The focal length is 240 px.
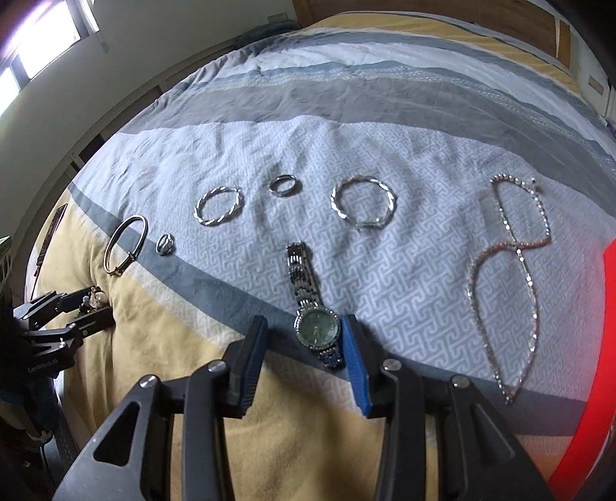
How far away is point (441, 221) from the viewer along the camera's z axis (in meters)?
0.120

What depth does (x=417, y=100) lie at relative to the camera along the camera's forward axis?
0.196 metres

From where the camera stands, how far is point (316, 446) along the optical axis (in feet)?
0.259

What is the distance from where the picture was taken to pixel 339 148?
172 millimetres

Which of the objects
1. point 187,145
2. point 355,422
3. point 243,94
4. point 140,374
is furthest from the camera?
point 243,94

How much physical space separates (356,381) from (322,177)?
131 mm

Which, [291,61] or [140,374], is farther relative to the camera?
[291,61]

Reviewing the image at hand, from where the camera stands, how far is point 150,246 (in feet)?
0.570

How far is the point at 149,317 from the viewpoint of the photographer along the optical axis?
0.447ft

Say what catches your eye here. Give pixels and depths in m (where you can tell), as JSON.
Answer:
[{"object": "bed", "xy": [173, 332], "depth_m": 0.127}, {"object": "watch", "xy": [317, 328], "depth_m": 0.109}, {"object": "small ring", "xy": [284, 185]}, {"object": "bangle", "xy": [127, 245]}, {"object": "sparkling necklace", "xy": [508, 278]}]

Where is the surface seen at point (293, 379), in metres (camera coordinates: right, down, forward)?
(-0.005, 0.055, 0.100)

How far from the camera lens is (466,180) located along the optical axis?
0.432 feet

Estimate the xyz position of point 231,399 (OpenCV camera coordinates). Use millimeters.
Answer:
(-24, 46, 66)

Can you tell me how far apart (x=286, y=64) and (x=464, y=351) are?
58.3cm

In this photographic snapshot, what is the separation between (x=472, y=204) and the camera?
0.398ft

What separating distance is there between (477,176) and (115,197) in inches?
15.79

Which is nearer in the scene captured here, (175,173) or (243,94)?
(175,173)
